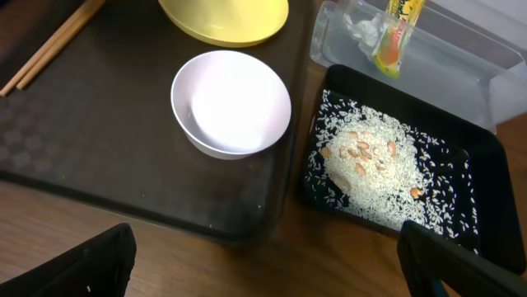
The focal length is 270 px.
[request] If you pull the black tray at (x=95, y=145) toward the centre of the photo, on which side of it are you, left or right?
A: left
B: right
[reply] B
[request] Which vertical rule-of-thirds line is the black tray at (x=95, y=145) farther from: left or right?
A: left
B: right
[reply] B
